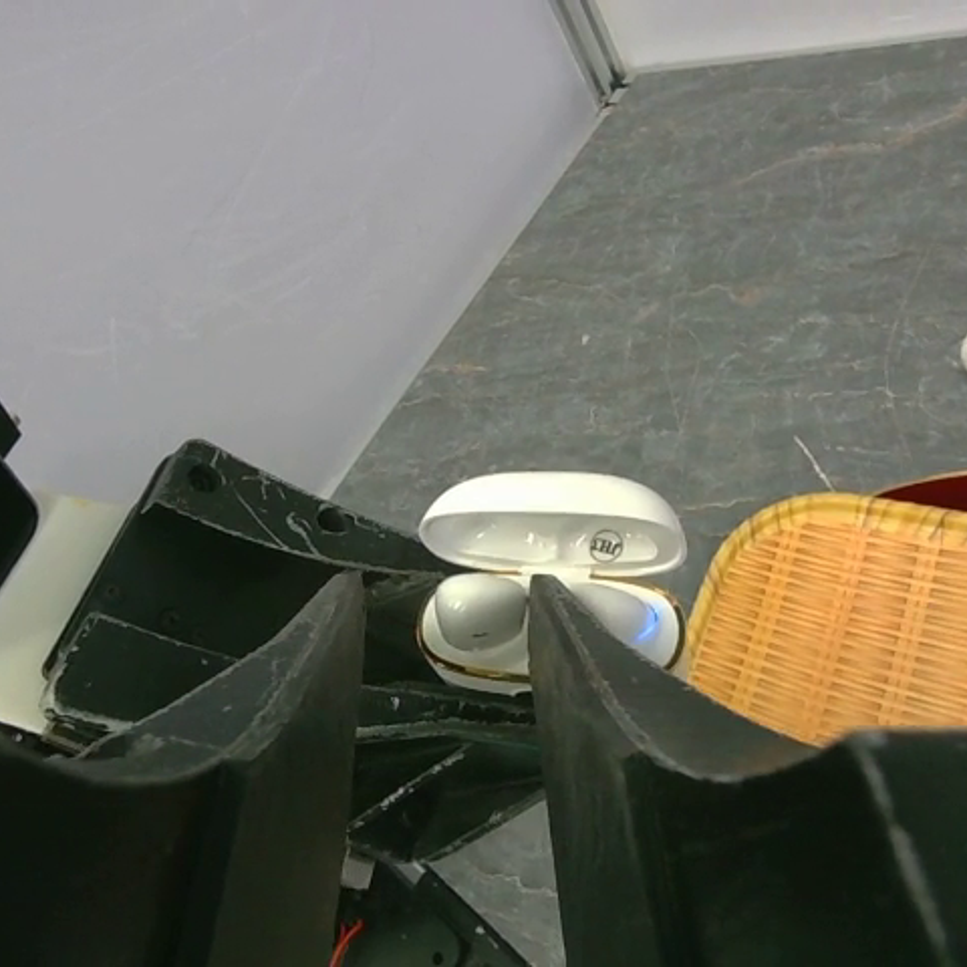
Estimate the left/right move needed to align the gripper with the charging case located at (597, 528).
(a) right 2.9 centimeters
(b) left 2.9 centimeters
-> a
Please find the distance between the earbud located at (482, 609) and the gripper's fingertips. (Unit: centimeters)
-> 1.1 centimeters
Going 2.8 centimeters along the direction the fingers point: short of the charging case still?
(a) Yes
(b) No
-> b
